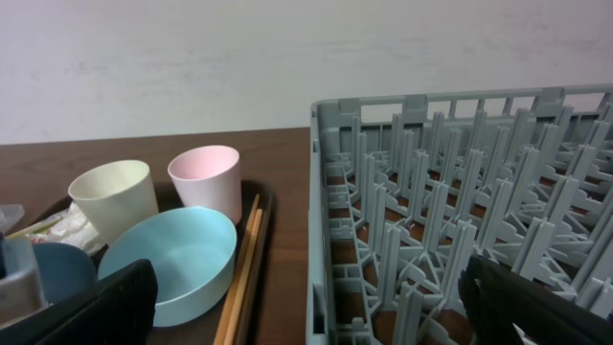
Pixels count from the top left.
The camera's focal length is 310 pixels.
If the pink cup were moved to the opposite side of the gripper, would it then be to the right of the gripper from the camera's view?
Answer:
Yes.
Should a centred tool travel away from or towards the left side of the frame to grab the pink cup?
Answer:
Towards.
